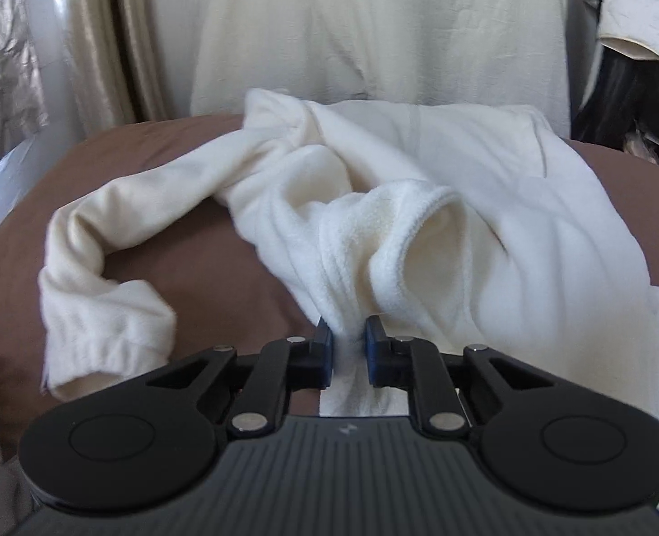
Query: Range to the spot at pixel <191, 328>? (in centimeters) Just the number.
Result: 22.4
Query: So how far away from us is the spot at pixel <299, 121> in this picture? (in centimeters) Just the number.
Result: 28.0
Query: Could you tell me how far apart the spot at pixel <247, 7> and the spot at pixel <516, 406> really are? (in centimeters) Just the number.
Result: 75.8
Query: From where this photo was taken, how far away is the spot at pixel <216, 209>? (in centimeters) Just the number.
Result: 30.8
Query: Check whether the distance from the camera to the spot at pixel <247, 7> exceeds 130 cm.
Result: No.
Query: If I'm looking through this camera, how far away is the spot at pixel <227, 320>? (in centimeters) Just the number.
Result: 22.9
Query: Find the distance between the spot at pixel <516, 406> and the camera. (in centimeters) Just the number.
Result: 6.3
Query: Looking at this photo, what's the depth of the spot at pixel <482, 0>? (in centimeters) Just the number.
Result: 46.2
